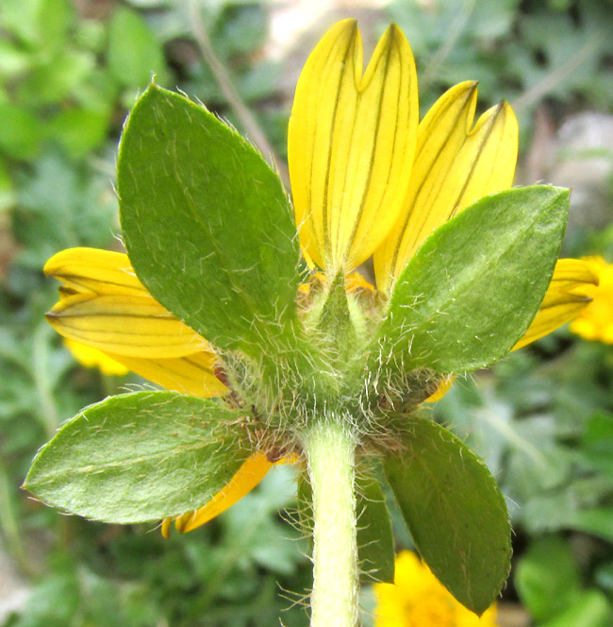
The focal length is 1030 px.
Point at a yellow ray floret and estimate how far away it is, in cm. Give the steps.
Location: (352, 144)
Edge pixels: (335, 273), (354, 22)
Apparent span = √((354 - 335)² + (273 - 22)²) = 252 px
True span ≈ 1.1 cm
Depth = focal length · true span / apparent span = 1030 · 1.1 / 252 = 4.5 cm
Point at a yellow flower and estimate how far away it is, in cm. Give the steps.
Location: (335, 212)
Edge pixels: (116, 360), (474, 95)
Apparent span = √((474 - 116)² + (360 - 95)²) = 445 px
True span ≈ 2.0 cm
Depth = focal length · true span / apparent span = 1030 · 2.0 / 445 = 4.6 cm
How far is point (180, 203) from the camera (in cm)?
3.9
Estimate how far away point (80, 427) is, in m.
0.042
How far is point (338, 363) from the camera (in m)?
0.044
